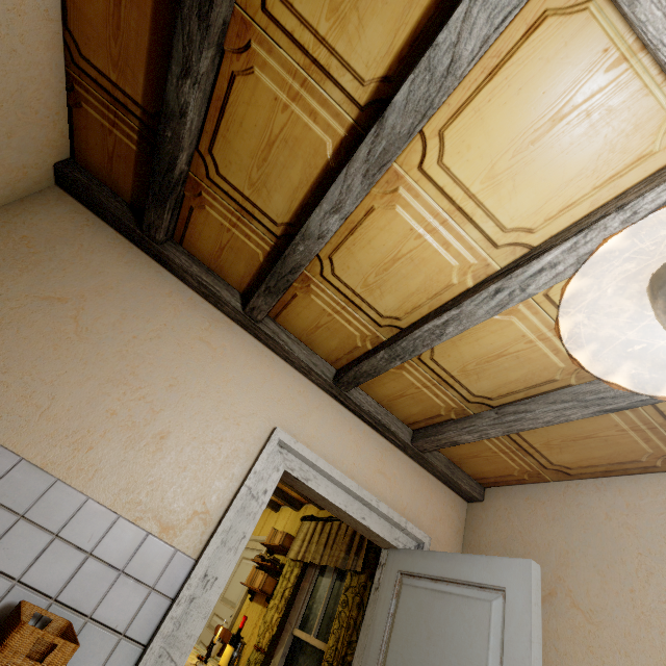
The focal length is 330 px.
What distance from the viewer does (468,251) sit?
1589 millimetres

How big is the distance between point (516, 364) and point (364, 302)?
3.13 feet

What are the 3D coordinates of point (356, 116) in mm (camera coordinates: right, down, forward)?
(98, -904, 1388)

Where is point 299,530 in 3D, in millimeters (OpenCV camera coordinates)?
(-472, 2753, 4648)

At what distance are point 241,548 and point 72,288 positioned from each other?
186 cm

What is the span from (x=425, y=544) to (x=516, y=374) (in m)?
1.53

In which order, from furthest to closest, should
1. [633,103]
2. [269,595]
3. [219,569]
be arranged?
[269,595], [219,569], [633,103]

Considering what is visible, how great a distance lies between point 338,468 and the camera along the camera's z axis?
8.14ft

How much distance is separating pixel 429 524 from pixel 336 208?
2540mm

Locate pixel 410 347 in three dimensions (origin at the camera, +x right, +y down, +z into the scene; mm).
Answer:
(467, 85, 2004)

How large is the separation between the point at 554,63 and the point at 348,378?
6.36ft

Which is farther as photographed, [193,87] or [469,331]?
[469,331]

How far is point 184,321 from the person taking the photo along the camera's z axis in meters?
2.33

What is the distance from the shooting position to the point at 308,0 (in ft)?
3.93

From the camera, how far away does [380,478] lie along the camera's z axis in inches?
104

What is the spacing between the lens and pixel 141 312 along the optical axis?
219cm

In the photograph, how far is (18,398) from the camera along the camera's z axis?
1692mm

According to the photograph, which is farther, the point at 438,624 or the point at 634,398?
the point at 438,624

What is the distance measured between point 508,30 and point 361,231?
903 mm

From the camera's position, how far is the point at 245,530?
77.9 inches

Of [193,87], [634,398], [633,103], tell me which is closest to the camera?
[633,103]

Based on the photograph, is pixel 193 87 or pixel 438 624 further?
pixel 438 624

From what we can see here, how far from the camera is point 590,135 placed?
1149mm
